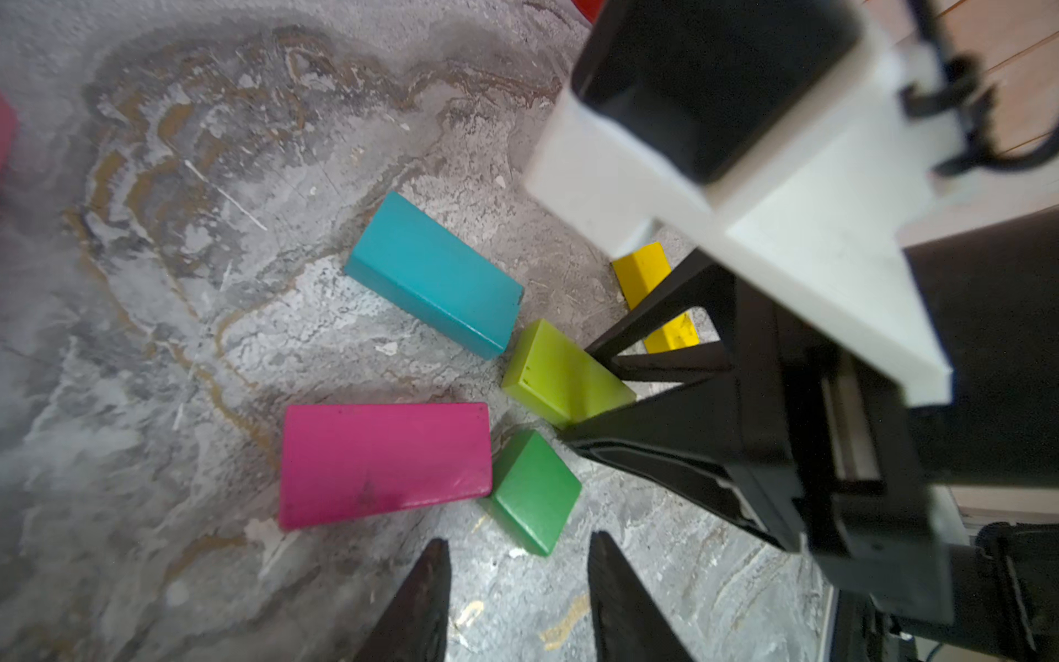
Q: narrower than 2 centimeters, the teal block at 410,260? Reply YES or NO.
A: NO
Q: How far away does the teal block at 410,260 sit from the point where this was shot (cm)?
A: 12.3
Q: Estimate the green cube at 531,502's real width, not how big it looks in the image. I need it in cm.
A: 3.3
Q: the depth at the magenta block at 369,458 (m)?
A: 0.102
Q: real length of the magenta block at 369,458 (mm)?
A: 58
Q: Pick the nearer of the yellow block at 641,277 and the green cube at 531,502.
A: green cube
